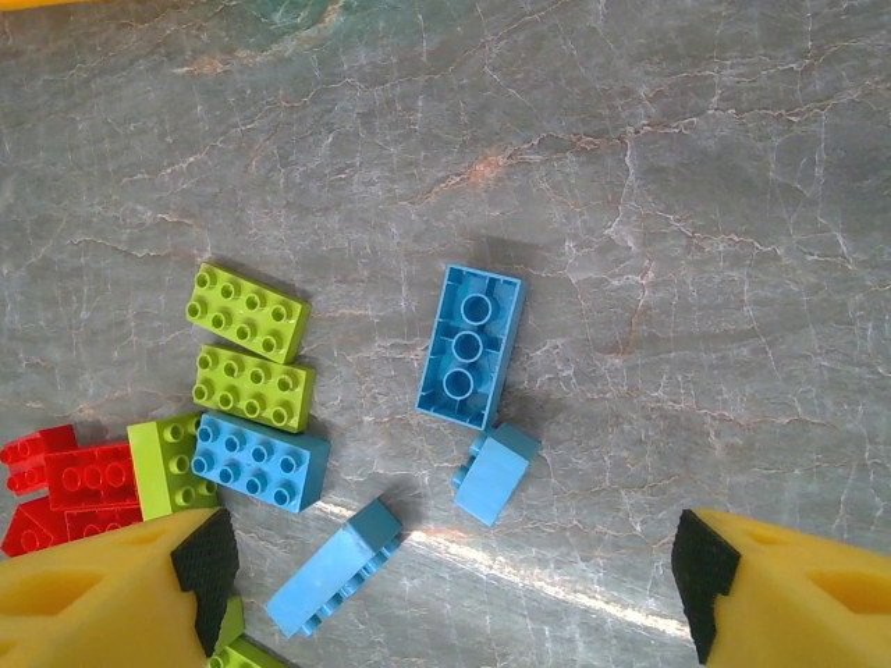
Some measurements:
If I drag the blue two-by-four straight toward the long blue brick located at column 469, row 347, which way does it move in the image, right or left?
right
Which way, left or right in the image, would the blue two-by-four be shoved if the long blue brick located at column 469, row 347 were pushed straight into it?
left
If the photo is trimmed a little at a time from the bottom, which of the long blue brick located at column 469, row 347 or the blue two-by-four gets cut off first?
the blue two-by-four
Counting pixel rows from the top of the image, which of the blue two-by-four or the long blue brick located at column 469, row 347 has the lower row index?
the long blue brick
